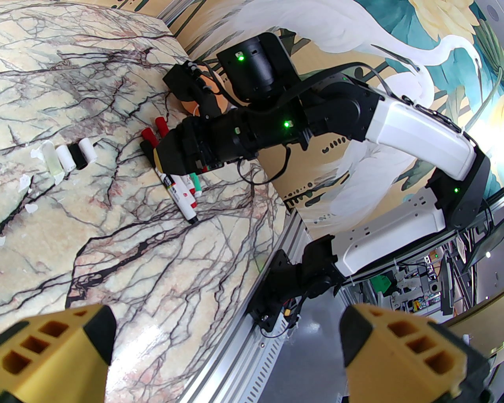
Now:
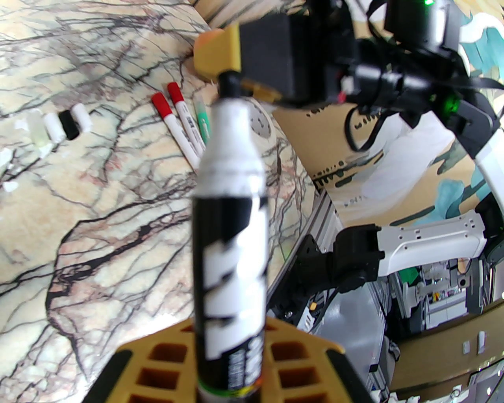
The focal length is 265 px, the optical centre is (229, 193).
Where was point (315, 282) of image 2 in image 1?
[287, 290]
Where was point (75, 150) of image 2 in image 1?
[83, 178]
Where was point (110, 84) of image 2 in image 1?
[107, 119]
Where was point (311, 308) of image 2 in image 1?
[285, 314]
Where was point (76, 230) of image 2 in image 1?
[88, 245]
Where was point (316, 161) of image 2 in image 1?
[287, 183]
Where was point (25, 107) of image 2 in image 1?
[38, 138]
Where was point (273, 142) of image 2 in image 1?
[247, 168]
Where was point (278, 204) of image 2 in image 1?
[252, 223]
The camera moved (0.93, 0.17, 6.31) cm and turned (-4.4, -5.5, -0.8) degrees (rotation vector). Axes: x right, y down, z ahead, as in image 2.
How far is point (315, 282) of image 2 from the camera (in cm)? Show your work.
Match in image 1: (287, 290)
Lens distortion: too large to triangulate
Depth ≈ 38.1 cm
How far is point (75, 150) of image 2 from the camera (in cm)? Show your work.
Match in image 1: (83, 178)
Lens distortion: too large to triangulate
Depth ≈ 23.0 cm
